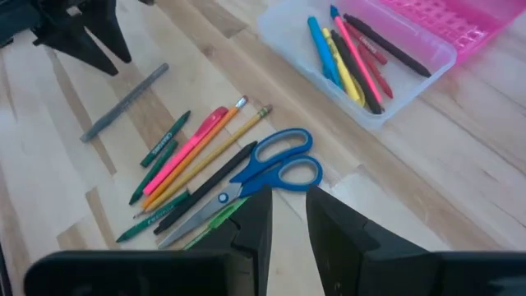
Q1. pointing at the supply box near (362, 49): required horizontal and vertical move
I need it in cm.
A1. Right 11.7 cm / up 5.6 cm

Q2. Compute the distance from the fingertips to the grey pen. I need it in cm.
A2. ~33.2 cm

Q3. What distance is the supply box from the camera at? I need it in cm.
A3. ~34.3 cm

